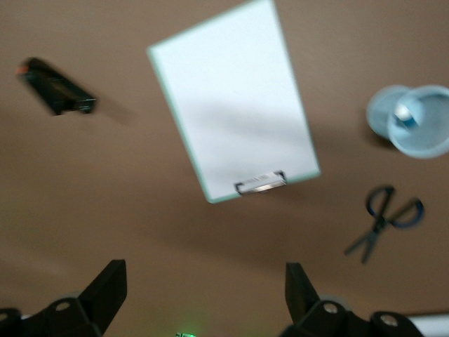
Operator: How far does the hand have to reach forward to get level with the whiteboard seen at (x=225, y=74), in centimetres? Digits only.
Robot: 33.0
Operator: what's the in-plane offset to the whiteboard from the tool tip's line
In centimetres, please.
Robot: 1.3 to the right; 18.9 up
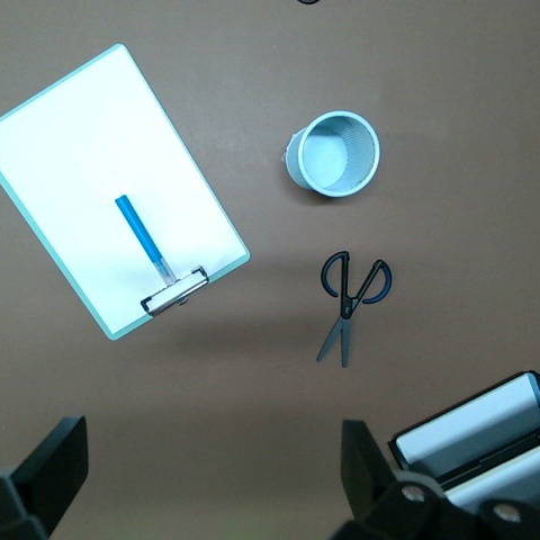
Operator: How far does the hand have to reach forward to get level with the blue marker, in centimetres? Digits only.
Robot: 40.3
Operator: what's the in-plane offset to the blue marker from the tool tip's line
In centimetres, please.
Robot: 10.2 to the left; 3.4 up
